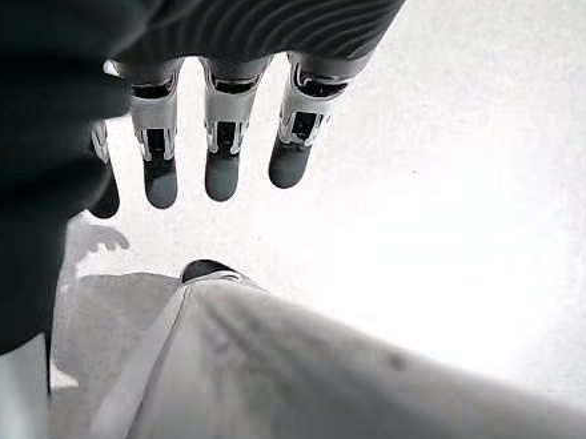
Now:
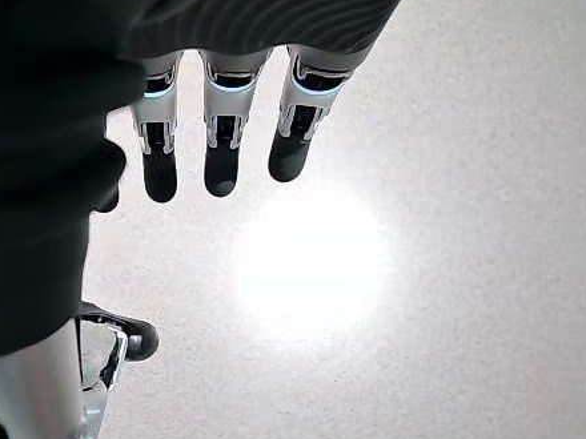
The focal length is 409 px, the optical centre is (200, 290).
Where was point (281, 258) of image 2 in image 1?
[479, 302]
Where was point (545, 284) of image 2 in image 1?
out of view
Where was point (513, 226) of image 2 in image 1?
out of view
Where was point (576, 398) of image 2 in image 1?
out of view
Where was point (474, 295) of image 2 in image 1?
out of view
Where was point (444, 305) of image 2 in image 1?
out of view
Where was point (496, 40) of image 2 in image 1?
out of view
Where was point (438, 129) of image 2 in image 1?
out of view
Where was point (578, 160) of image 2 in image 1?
out of view
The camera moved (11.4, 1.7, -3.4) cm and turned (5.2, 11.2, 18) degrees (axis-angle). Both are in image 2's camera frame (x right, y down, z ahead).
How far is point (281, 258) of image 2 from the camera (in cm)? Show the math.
In image 1: (479, 302)
Lens distortion: small
With the camera's turn undone = (479, 302) rotated by (-5.2, -11.2, -18) degrees = (372, 269)
Disparity in x = 372 - 281 = 91 px
Pixels from centre = 372 - 200 = 172 px
Depth = (focal length * move right - pixels from centre * move ahead) / disparity = (409 * 11.4 - 172 * (-3.4)) / 91 = (4662.6 - (-584.8)) / 91 = 5247.4 / 91 = 57.7 cm
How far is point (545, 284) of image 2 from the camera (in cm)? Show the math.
In image 1: out of view, so can't triangulate
Depth: about 58.3 cm
